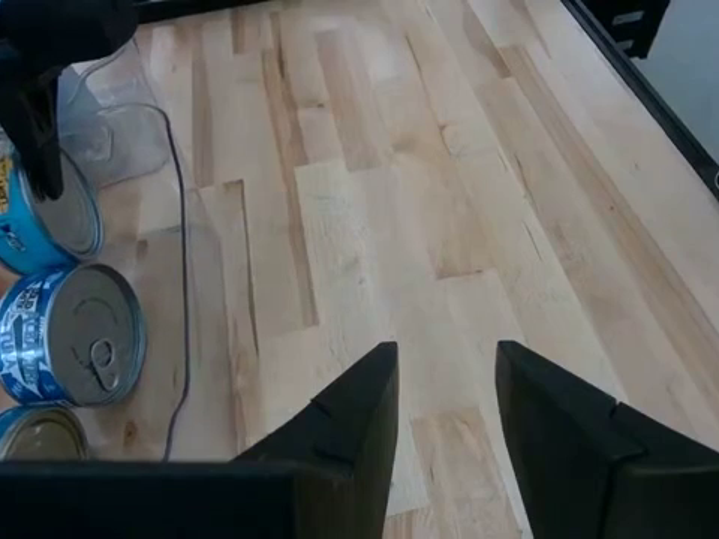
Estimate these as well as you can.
What's the depth of point (474,169) in this frame?
1) 0.27 m
2) 0.40 m
3) 0.59 m
4) 0.87 m

2) 0.40 m

What depth would a depth sensor at the camera report for point (47,147)?
1) 0.28 m
2) 0.14 m

1) 0.28 m

What distance separates point (250,307) from point (474,169)?
1) 0.43 m
2) 0.21 m
3) 0.89 m

2) 0.21 m

